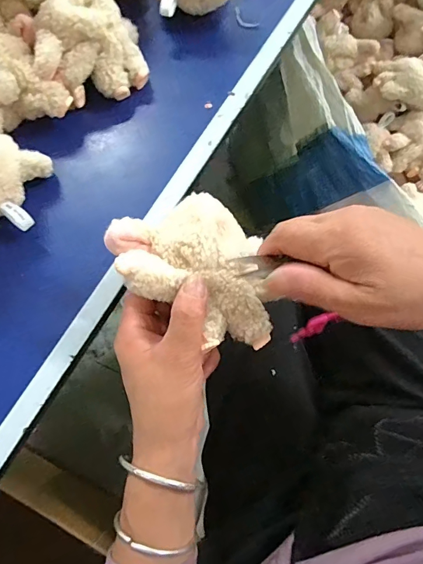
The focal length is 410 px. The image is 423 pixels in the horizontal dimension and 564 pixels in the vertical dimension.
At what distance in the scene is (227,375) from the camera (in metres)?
0.435

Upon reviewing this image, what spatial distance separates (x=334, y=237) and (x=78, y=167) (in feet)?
0.922

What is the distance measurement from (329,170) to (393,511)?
0.493 meters

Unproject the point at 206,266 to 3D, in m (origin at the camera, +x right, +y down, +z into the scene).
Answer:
(-0.003, -0.011, 0.285)

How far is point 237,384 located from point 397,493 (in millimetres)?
171

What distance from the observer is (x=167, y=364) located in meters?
0.271

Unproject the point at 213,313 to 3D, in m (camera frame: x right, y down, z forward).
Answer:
(0.002, 0.022, 0.287)

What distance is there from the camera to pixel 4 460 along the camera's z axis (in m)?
0.305

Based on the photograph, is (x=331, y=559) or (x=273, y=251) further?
(x=331, y=559)

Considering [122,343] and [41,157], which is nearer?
[122,343]

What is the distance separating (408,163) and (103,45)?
0.559 meters

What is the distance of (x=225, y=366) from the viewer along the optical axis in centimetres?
43.8

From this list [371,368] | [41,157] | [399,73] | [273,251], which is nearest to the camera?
[273,251]

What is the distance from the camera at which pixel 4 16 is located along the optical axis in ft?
1.291

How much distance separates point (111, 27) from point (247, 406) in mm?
402

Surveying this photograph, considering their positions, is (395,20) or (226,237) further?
(395,20)

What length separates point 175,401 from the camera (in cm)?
27.4

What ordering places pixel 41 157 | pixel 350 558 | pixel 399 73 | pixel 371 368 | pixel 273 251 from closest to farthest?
pixel 273 251, pixel 350 558, pixel 41 157, pixel 371 368, pixel 399 73

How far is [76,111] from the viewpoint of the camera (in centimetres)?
41.9

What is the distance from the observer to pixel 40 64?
0.365 meters

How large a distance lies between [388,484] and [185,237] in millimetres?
261

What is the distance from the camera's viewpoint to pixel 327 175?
0.663 metres

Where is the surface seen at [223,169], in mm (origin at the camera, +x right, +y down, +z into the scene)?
(30, -279, 1010)
